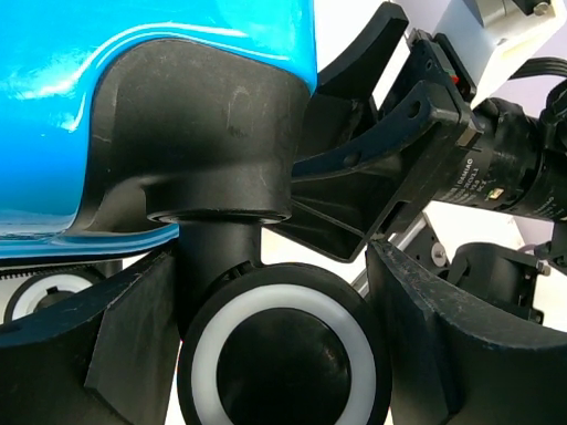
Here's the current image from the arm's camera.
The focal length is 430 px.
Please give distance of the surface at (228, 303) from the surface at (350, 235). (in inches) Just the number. 4.7
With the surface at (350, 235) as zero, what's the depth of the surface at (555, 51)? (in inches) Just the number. 10.2
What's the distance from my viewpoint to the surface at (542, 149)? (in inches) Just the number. 8.0
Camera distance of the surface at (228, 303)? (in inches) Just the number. 4.2
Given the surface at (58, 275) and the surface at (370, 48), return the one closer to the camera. surface at (370, 48)
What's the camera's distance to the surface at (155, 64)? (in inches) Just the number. 3.9
